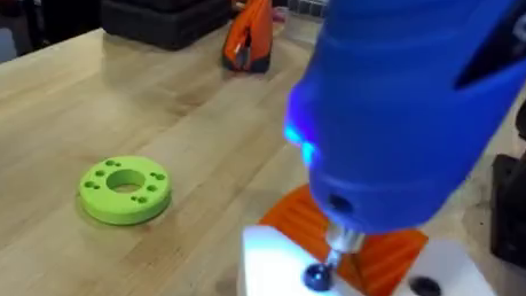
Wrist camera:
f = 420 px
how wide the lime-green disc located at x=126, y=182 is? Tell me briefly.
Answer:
It's about 8.6 cm across.
